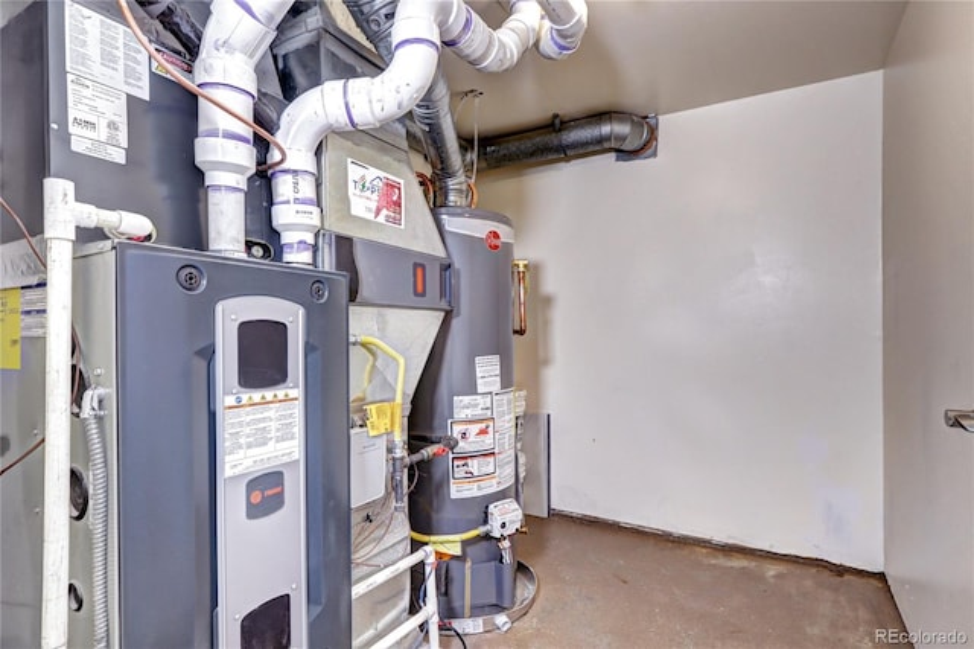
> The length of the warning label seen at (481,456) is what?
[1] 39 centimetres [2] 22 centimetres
[1] 39 centimetres
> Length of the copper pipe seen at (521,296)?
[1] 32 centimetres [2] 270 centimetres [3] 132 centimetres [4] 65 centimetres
[1] 32 centimetres
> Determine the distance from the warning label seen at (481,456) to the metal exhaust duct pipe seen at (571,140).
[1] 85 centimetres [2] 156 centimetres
[2] 156 centimetres
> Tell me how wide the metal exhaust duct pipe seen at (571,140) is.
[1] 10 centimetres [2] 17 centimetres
[2] 17 centimetres
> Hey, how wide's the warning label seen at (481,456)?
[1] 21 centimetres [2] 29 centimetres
[1] 21 centimetres
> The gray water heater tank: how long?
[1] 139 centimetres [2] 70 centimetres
[1] 139 centimetres
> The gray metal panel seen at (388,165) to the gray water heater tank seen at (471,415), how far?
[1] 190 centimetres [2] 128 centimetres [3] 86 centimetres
[3] 86 centimetres
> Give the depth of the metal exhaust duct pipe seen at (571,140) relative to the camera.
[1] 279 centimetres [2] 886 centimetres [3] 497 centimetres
[1] 279 centimetres
